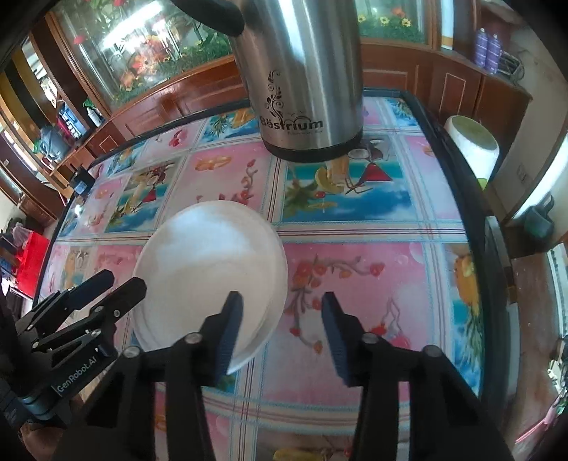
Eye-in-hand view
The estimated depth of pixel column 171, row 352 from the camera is 6.7 centimetres.
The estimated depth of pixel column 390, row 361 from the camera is 6.2 centimetres.
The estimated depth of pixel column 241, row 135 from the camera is 26.2 centimetres.
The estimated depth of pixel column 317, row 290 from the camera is 15.1 centimetres.
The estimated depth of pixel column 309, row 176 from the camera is 20.3 centimetres.
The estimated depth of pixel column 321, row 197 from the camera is 18.9 centimetres.
